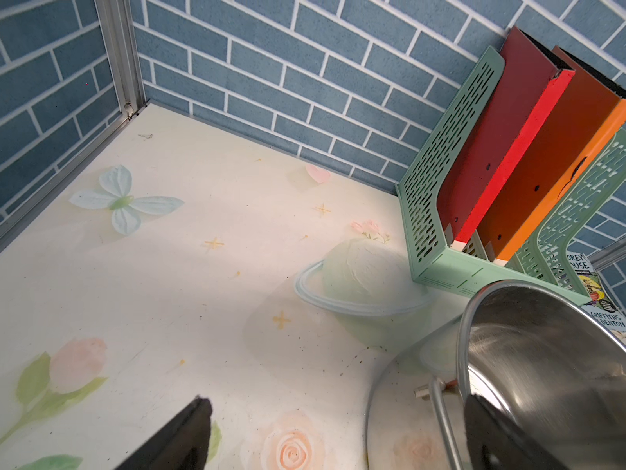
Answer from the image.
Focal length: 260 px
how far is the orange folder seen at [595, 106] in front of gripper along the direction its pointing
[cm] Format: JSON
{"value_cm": 26.4}

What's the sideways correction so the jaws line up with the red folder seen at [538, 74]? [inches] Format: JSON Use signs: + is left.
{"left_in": -8.4}

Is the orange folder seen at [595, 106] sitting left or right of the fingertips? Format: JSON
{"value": "right"}

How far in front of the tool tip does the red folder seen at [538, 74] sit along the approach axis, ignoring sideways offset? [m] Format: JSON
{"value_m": 0.267}

